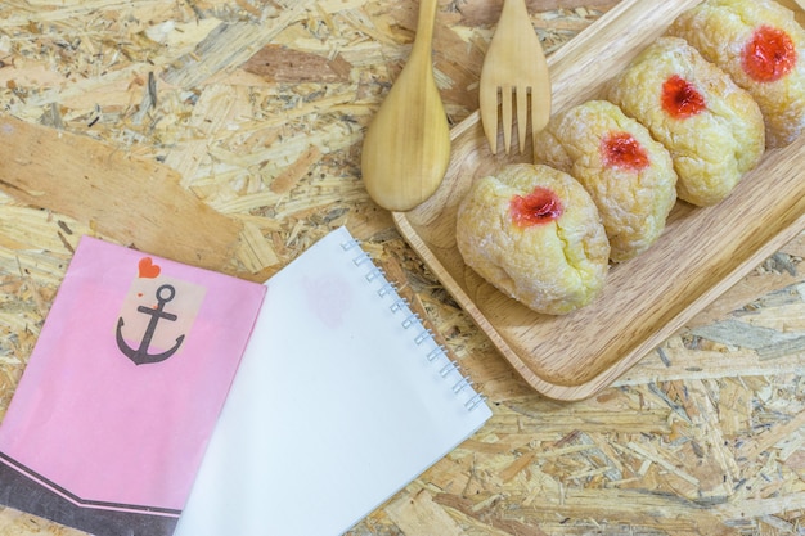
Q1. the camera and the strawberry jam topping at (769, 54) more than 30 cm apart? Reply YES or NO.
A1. YES

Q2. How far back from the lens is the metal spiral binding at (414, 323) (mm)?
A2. About 515 mm from the camera.

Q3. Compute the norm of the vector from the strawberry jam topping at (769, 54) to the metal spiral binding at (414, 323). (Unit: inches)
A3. Looks like 7.7 in.

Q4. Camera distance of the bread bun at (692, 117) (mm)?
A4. Around 486 mm.

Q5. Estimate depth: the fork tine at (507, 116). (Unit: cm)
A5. Looks like 51.9 cm.

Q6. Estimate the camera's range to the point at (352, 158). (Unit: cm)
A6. Somewhere near 53.2 cm.

